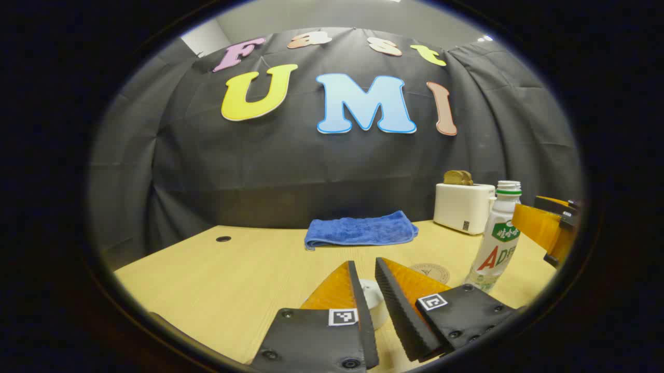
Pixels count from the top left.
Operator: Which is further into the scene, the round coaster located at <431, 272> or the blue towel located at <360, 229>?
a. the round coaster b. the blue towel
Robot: b.
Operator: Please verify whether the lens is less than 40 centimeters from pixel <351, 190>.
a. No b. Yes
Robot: a.
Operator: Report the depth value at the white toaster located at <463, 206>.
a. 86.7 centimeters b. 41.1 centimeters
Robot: b.
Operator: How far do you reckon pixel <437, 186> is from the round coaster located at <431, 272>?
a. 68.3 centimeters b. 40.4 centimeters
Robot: b.
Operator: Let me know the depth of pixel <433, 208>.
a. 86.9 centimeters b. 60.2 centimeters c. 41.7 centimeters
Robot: b.
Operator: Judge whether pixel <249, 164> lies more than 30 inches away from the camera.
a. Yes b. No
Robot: b.
